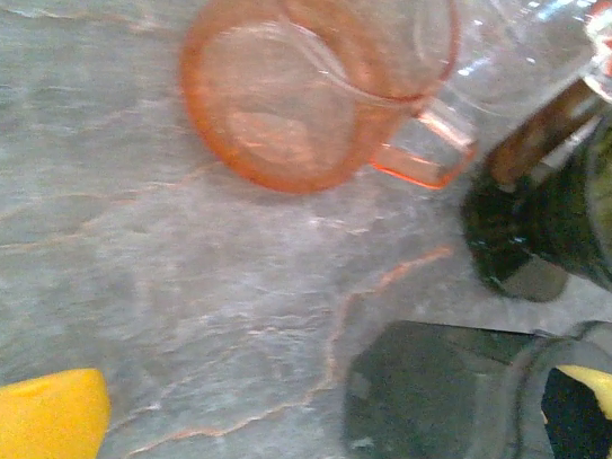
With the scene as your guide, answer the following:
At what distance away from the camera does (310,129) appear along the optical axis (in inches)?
9.07

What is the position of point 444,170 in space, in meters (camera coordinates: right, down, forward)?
(0.064, -0.027, 0.201)

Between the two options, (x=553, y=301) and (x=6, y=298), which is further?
(x=553, y=301)

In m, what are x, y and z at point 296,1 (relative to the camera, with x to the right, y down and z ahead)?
(-0.005, -0.123, 0.238)

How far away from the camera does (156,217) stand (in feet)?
0.632

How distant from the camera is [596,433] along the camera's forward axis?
75 mm

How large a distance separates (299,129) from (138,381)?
0.138 metres

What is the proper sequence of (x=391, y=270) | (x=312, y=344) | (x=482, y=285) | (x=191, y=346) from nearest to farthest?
(x=191, y=346), (x=312, y=344), (x=391, y=270), (x=482, y=285)

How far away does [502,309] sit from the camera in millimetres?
270

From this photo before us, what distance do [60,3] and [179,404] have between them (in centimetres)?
17.6

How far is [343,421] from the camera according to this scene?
0.707ft

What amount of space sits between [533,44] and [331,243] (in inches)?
9.18

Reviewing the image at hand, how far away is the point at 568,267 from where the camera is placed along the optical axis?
226 mm

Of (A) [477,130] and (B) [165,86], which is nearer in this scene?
(B) [165,86]

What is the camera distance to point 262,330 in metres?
0.205

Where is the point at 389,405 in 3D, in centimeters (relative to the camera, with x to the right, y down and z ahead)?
(3.5, 7.4, 18.6)

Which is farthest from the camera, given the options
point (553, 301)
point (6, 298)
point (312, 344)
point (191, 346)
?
point (553, 301)

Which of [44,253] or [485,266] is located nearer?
[44,253]

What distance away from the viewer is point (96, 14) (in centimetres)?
19.4

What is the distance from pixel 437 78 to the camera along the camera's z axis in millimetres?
157

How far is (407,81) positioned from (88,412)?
0.239m

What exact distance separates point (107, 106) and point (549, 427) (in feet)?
0.633

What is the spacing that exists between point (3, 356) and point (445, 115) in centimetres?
19.0
